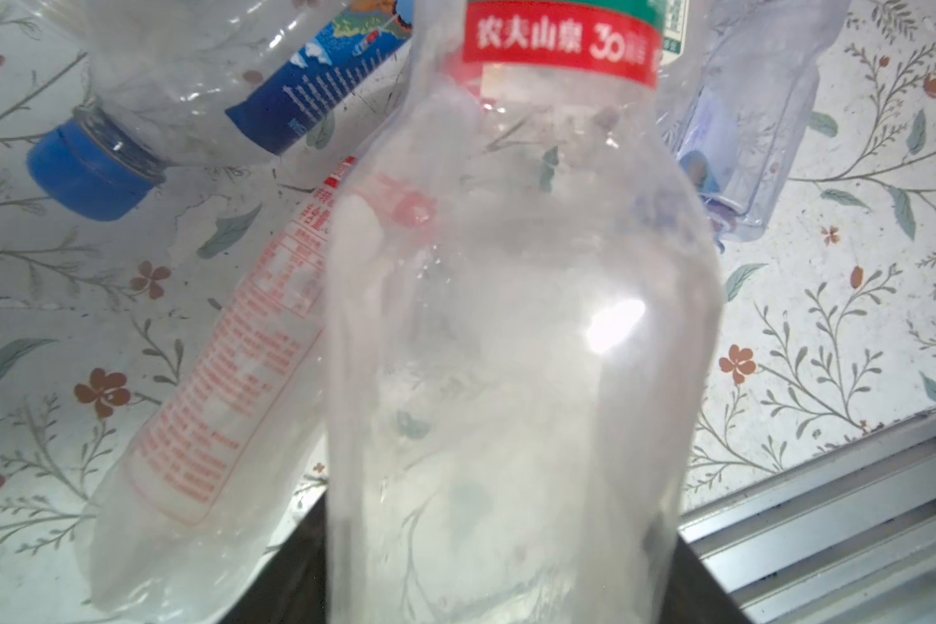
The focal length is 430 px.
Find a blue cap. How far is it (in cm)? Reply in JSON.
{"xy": [79, 173], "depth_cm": 14.0}
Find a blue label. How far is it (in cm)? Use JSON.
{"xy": [365, 34], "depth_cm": 14.5}
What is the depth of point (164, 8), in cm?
12.5
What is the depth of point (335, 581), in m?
0.071
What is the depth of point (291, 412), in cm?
13.9
